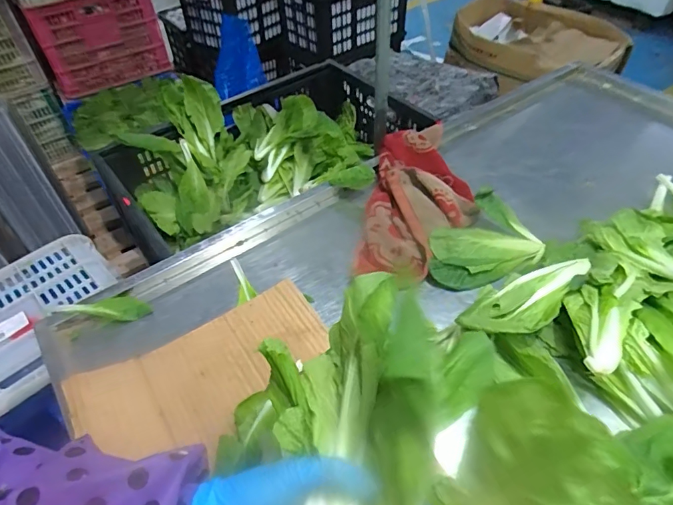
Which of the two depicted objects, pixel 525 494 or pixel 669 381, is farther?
pixel 669 381

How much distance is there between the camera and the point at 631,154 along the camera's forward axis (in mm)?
759

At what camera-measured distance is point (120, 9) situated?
1497 millimetres

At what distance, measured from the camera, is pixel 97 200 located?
1730 millimetres

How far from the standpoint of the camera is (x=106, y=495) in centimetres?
28.7

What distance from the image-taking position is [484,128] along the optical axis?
82.6 cm

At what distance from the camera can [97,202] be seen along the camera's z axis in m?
1.706

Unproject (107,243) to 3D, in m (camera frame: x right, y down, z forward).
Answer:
(-0.791, -0.031, 1.582)

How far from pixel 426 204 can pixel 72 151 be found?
1662mm

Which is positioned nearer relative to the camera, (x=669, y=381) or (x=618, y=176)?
(x=669, y=381)

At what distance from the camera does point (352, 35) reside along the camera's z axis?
1801 millimetres

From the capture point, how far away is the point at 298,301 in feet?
1.873

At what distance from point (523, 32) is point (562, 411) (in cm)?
209.1

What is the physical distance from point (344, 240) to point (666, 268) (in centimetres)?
39.5

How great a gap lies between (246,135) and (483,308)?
2.080 feet

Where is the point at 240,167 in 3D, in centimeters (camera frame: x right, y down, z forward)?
(-19.4, -17.1, 92.7)

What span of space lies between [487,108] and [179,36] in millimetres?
1752

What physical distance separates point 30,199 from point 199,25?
3.260ft

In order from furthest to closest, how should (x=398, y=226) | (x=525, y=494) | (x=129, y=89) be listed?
(x=129, y=89) → (x=398, y=226) → (x=525, y=494)

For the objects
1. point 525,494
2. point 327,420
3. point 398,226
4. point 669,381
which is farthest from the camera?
point 398,226

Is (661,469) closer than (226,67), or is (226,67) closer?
(661,469)

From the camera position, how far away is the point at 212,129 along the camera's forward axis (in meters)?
1.000

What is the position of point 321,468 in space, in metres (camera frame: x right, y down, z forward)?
(-0.010, 0.139, 0.294)
